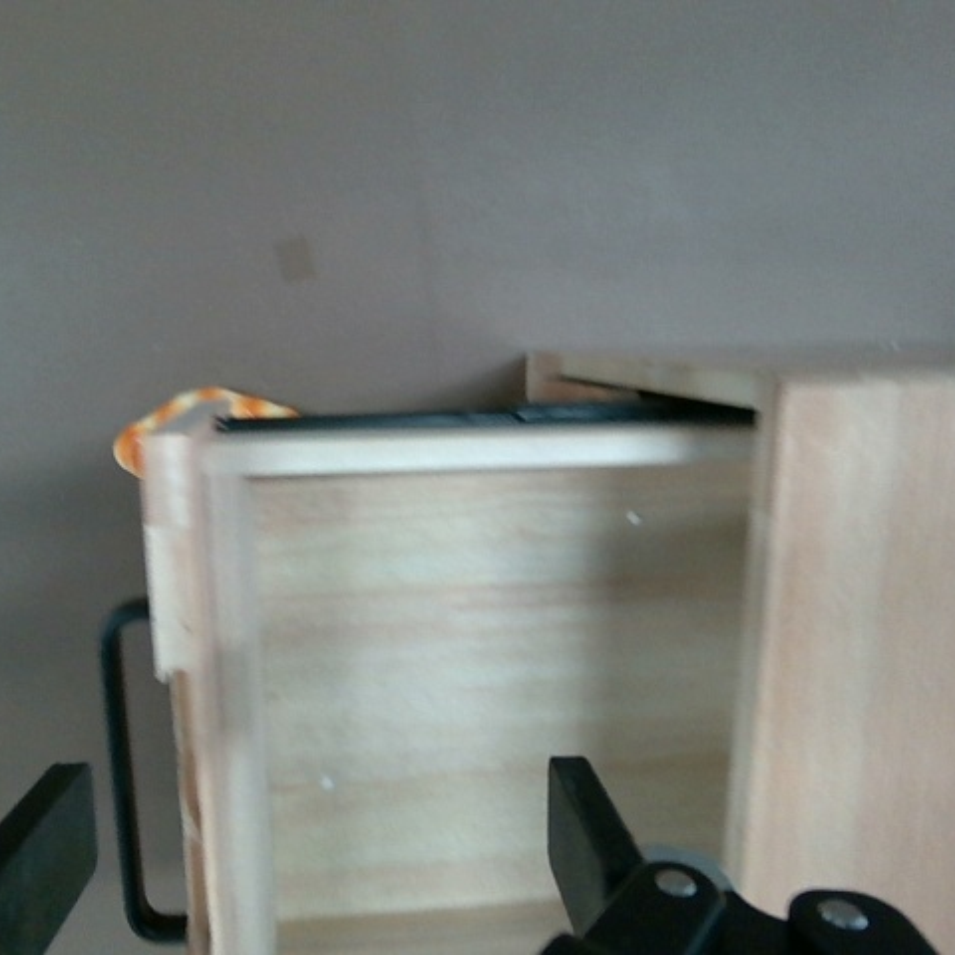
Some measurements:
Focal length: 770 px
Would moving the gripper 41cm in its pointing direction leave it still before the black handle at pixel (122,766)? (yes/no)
No
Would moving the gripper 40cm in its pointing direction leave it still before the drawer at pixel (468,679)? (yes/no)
No
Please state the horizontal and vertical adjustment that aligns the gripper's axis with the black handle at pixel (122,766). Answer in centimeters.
Left 9.9cm; down 10.0cm
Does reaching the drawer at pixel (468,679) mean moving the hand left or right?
Right
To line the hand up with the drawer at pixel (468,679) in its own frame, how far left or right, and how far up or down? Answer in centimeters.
Right 6.3cm; down 8.7cm
